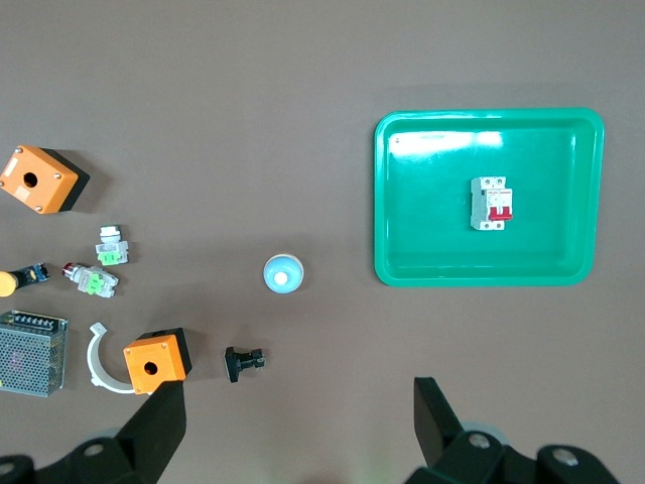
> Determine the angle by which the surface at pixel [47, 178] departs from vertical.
86 deg.
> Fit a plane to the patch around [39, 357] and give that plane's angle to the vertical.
89 deg.
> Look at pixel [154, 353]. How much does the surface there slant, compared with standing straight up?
88 deg.
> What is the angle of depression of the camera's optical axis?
81 deg.
